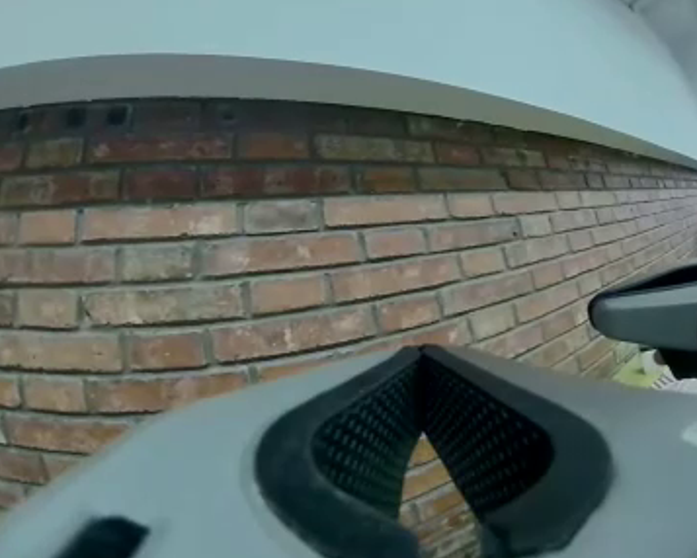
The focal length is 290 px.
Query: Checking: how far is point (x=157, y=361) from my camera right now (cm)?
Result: 38.9cm
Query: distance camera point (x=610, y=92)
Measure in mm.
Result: 554mm
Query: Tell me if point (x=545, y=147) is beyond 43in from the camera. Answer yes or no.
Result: no
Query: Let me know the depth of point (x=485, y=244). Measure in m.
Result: 0.538m
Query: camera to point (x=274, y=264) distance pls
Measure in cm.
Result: 43.7cm
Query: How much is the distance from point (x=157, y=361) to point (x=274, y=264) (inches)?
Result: 8.3in
